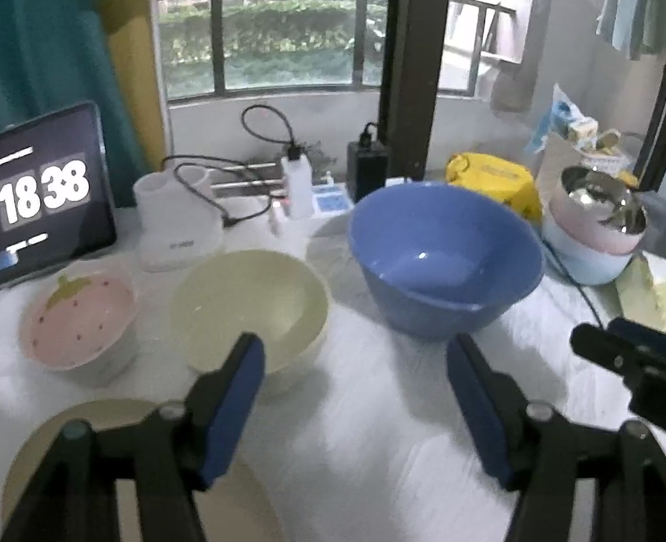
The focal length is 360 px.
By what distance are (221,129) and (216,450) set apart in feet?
1.76

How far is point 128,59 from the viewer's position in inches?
11.46

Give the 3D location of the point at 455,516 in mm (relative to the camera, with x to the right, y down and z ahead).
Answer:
(79, 166, 187)

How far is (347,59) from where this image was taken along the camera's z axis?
0.49 m

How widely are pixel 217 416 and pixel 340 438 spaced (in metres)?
0.18

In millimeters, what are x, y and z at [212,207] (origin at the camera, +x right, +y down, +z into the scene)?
(-141, -72, 396)

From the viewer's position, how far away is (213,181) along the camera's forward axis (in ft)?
1.41

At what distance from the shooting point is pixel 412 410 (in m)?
0.25

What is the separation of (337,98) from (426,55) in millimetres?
161

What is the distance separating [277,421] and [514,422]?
206 millimetres

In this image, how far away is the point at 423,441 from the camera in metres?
0.23

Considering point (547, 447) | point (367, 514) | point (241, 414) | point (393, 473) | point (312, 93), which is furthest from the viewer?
point (312, 93)

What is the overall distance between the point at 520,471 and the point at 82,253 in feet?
1.44

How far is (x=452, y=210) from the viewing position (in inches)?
13.41

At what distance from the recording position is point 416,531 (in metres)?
0.18

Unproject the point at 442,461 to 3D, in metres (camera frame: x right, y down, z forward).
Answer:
(0.076, 0.136, 0.220)

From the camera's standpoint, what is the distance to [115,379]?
25.4 cm

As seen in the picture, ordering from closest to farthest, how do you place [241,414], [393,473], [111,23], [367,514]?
[241,414] → [367,514] → [393,473] → [111,23]

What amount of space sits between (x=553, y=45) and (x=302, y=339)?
0.70 m

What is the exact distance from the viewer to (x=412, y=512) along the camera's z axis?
0.631 feet

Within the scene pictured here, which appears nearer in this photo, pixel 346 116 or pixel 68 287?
pixel 68 287

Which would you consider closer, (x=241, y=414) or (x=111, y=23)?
(x=241, y=414)

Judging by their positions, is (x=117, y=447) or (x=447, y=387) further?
(x=447, y=387)
